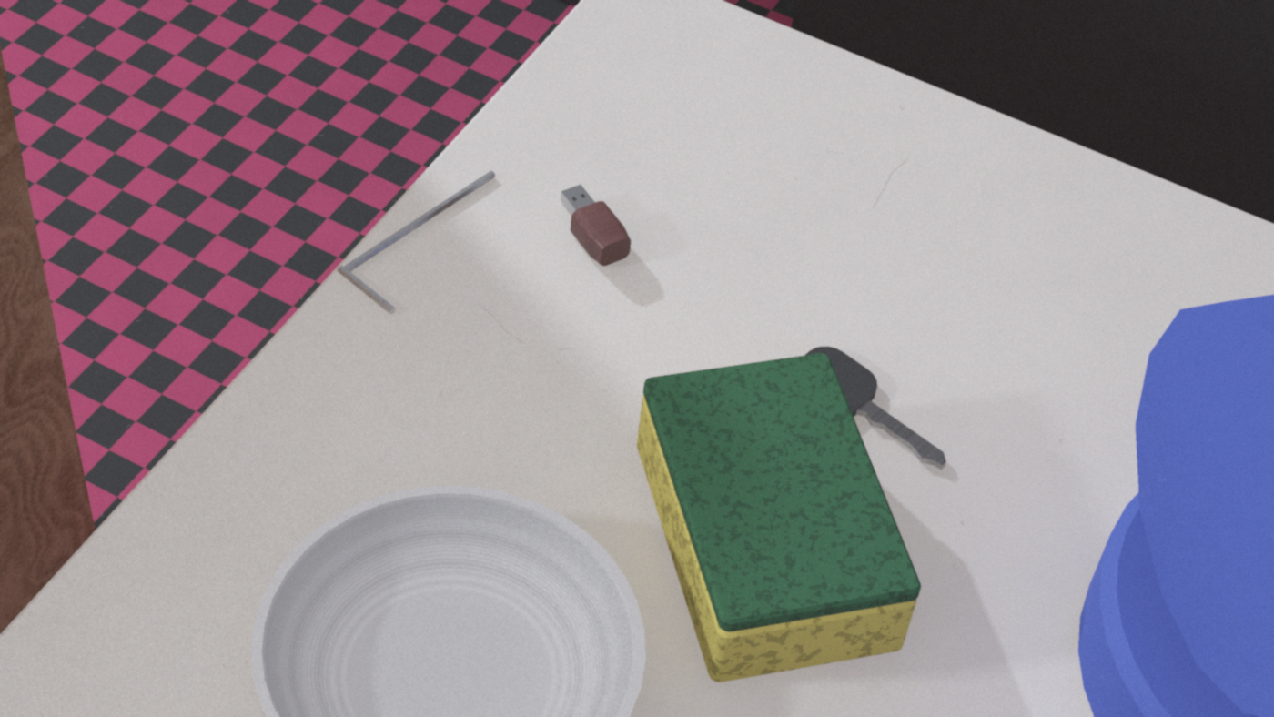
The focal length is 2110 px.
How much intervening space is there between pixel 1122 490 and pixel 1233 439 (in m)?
0.142

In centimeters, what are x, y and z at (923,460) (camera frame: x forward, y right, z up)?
(68.0, 9.2, -3.3)

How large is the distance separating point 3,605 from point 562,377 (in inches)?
30.90

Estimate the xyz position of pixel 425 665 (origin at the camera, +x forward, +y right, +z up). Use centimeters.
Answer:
(61.2, -6.1, -8.9)

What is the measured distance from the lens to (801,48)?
0.812m

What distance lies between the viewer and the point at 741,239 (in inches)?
29.19

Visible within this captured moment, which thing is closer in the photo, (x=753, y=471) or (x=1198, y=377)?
(x=1198, y=377)

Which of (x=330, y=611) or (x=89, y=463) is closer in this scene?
(x=330, y=611)

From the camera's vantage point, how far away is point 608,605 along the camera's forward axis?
617mm

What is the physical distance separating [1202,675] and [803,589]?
0.114 metres

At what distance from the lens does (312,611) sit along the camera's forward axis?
2.013 ft

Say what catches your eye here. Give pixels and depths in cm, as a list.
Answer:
- hex key (400, 235): 72.7 cm
- sponge (774, 517): 62.1 cm

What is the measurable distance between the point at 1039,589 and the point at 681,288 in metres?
0.162

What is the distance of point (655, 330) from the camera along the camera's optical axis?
710 mm

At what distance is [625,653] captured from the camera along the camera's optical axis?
604 millimetres

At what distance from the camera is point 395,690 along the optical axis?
606mm

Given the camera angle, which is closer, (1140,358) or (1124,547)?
(1124,547)

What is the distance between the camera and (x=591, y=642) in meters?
0.616
